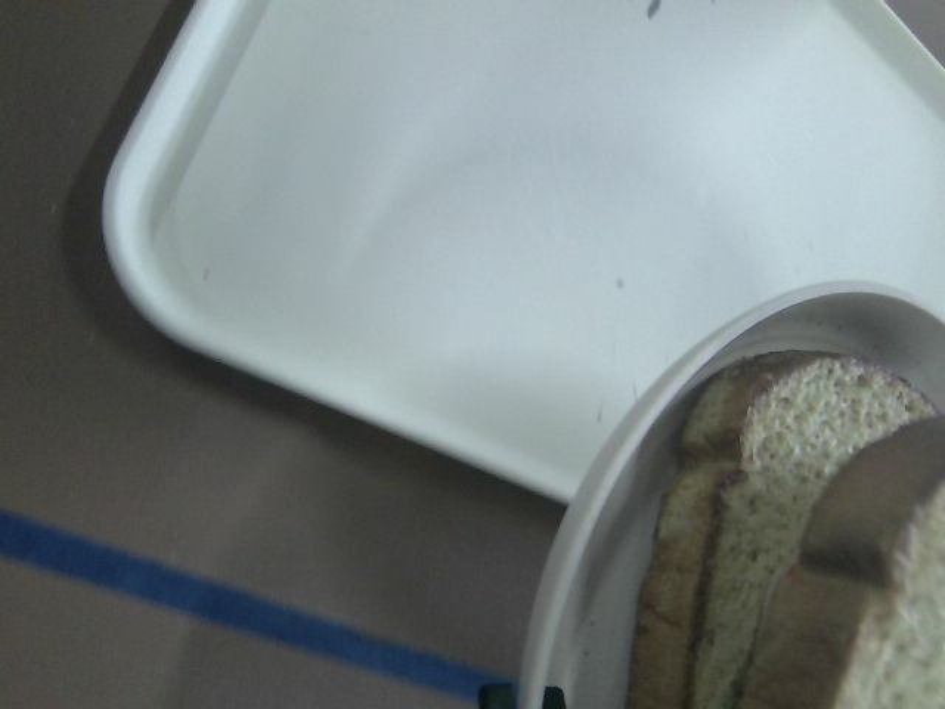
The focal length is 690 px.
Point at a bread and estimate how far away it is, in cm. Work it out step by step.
Position in the image: (772, 427)
Opposite edges: (631, 674), (849, 357)
Apparent size = √((849 - 631)² + (674 - 357)²) = 385 px
Physical size ≈ 9.3 cm
Distance = focal length · physical size / apparent size = 690 · 9.3 / 385 = 16.7 cm
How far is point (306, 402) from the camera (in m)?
0.20
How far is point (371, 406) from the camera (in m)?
0.20
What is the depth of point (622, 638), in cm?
16.1
